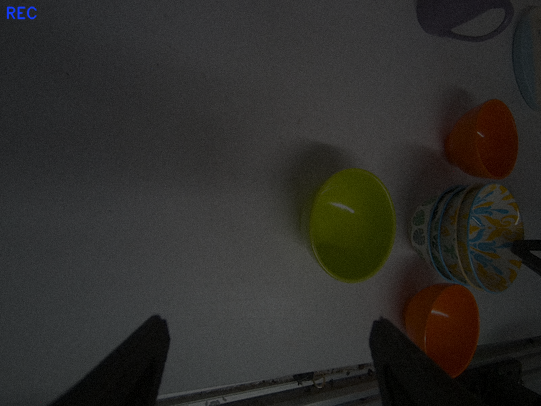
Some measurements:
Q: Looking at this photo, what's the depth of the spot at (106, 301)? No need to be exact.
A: 8 in
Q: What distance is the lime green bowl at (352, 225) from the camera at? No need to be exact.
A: 11 in
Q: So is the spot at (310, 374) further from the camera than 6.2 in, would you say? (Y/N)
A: Y
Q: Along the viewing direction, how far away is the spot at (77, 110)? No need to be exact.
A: 8 in
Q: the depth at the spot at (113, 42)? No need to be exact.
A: 8 in
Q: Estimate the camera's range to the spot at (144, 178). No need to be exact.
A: 9 in
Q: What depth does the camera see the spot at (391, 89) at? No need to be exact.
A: 13 in
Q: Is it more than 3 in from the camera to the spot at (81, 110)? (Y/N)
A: Y
